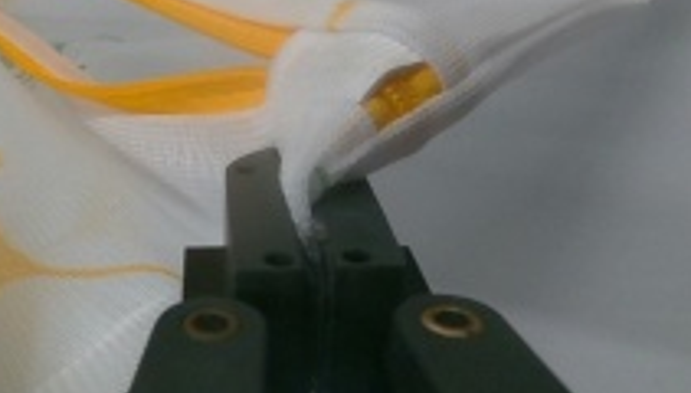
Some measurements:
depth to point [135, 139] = 0.164 m
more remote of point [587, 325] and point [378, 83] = point [587, 325]
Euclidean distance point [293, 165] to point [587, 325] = 0.096 m
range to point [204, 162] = 0.155 m
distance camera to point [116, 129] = 0.168 m
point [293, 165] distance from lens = 0.105 m
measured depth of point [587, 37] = 0.207 m
